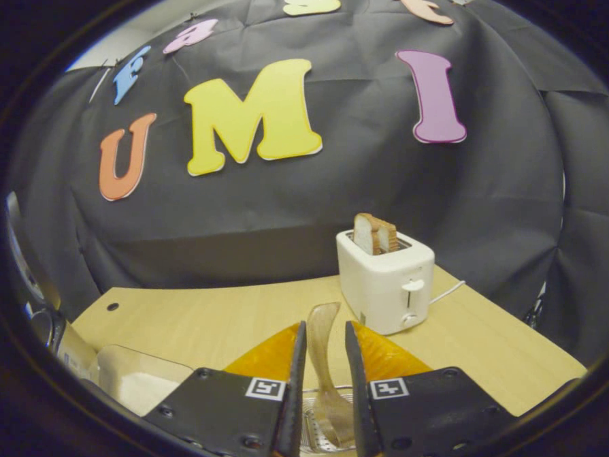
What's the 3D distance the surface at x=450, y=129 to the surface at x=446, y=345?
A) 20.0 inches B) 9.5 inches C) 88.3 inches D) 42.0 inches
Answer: A
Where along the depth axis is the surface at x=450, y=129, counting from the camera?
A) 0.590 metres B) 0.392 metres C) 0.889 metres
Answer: B
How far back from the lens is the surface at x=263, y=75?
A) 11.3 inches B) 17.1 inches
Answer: B
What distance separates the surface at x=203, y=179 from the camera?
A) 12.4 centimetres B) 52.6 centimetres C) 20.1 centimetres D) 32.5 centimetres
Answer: B
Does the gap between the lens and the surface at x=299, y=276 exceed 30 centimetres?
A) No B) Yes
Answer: B
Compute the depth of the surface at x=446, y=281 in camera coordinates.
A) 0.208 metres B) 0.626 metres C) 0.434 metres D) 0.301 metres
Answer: C
